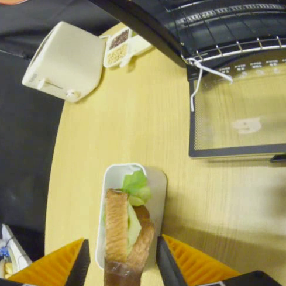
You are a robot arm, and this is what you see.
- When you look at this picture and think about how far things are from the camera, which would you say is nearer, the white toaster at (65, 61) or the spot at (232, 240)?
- The spot at (232, 240).
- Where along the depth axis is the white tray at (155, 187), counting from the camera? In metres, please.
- 0.208 metres.
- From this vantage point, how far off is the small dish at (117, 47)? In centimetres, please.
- 38.5 centimetres.
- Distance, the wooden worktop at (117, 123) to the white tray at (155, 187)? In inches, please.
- 6.6 inches.
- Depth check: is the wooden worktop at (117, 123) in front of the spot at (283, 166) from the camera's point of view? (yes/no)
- No.
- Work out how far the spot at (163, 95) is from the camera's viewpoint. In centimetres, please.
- 28.1 centimetres.
